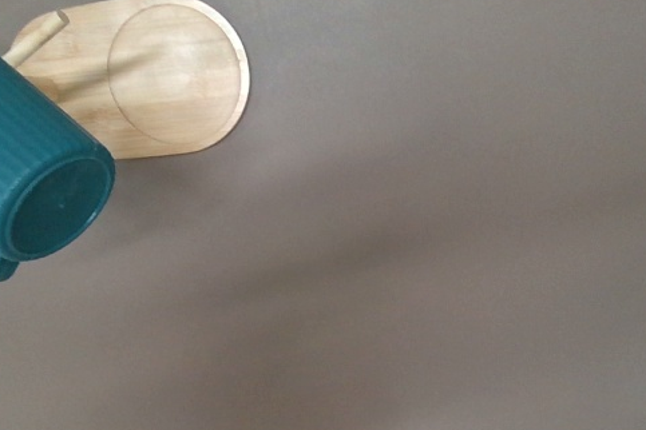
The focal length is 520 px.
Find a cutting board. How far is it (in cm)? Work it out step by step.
Position in the image: (147, 71)
Edges: (80, 7), (223, 136)
Span in the image = √((223 - 80)² + (136 - 7)²) = 193 px
Physical span ≈ 16.3 cm
Depth = focal length · physical span / span in the image = 520 · 16.3 / 193 = 43.9 cm
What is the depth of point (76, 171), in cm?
26.5
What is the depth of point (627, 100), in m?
0.503
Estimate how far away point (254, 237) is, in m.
0.531
